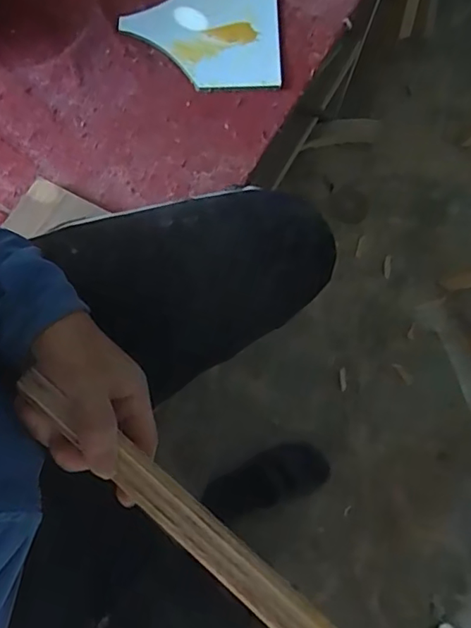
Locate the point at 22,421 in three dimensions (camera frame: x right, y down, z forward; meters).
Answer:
(-0.144, 0.072, 0.362)

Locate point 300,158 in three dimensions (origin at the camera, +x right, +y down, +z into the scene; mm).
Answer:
(156, -398, 1422)

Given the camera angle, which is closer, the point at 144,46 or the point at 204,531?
the point at 204,531

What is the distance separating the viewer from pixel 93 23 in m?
0.666

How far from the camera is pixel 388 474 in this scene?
1.240 meters

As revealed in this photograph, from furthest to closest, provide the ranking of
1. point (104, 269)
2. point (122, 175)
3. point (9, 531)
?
point (122, 175) > point (104, 269) > point (9, 531)

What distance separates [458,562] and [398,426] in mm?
271

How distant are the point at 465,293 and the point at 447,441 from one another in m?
0.332

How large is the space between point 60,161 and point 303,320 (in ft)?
2.779

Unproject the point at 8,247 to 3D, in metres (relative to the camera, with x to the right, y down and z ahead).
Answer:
(-0.161, -0.047, 0.372)

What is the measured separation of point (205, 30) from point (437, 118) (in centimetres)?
105.2

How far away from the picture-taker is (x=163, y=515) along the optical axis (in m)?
0.350

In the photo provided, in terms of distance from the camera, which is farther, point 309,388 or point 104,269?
point 309,388

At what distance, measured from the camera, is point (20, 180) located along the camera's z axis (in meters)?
0.604

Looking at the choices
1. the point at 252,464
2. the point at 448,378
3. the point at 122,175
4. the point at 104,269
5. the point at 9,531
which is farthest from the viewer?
the point at 448,378

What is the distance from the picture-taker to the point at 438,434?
1264 millimetres

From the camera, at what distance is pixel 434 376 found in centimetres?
134.9

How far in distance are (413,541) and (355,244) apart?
2.152 feet

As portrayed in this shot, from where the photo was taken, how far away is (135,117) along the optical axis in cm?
64.0

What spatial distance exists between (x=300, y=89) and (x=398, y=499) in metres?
0.890

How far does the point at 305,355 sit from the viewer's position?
1332 mm

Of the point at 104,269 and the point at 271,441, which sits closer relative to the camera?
the point at 104,269

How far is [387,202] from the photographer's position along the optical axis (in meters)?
1.431
